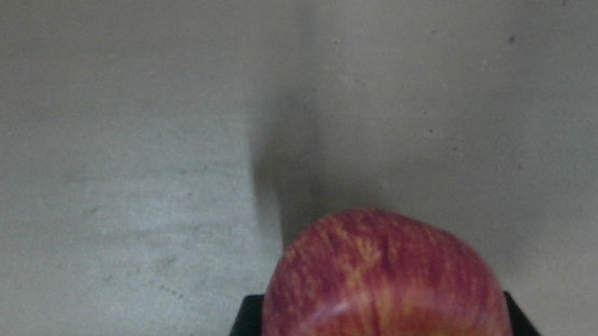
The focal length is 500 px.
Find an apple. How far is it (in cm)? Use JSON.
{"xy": [382, 306], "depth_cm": 10.5}
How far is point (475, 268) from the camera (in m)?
0.125
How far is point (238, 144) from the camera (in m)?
0.154
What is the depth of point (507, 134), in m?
0.156
